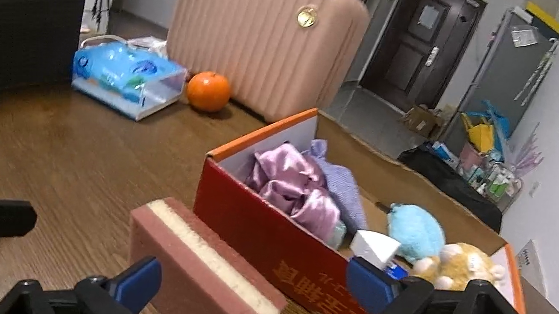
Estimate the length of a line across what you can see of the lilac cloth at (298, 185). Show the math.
Actual span: about 8.7 cm
Edges: (255, 154), (339, 216)
Span in pixels = sqrt((339 - 255)^2 + (216 - 154)^2) = 104 px
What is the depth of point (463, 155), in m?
2.227
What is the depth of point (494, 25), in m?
2.930
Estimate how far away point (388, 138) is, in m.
3.114
